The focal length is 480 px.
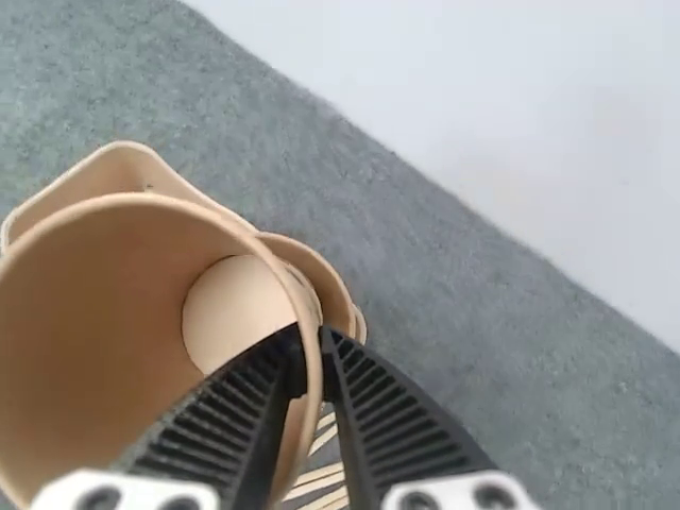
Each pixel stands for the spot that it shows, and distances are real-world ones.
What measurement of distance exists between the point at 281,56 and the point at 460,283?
0.915 ft

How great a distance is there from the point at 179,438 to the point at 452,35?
367 mm

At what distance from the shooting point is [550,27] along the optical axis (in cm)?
33.2

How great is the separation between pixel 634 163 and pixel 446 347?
8.21 inches

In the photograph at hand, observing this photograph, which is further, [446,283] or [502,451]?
[446,283]

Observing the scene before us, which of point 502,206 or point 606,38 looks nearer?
point 606,38

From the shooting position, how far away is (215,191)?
406 mm

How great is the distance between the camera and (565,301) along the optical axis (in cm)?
47.6

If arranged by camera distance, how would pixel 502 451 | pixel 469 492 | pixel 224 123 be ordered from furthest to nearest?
1. pixel 224 123
2. pixel 502 451
3. pixel 469 492

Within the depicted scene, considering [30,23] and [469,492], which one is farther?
[30,23]

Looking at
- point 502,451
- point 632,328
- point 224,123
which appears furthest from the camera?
point 632,328

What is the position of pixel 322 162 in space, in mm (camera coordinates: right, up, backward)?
(-27, 88, -452)

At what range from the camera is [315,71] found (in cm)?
46.3

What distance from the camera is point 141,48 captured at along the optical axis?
44.0 centimetres

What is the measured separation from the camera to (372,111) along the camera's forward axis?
462 mm

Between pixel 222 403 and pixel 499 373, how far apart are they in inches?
14.49

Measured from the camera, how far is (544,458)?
0.400m

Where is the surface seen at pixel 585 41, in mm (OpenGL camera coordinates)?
(161, 146, -328)

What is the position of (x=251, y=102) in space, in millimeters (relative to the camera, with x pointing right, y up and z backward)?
(-94, 145, -454)

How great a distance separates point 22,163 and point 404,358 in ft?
1.093

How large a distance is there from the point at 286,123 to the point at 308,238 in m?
0.122

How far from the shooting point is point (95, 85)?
0.410m

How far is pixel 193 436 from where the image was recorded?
8.7 cm
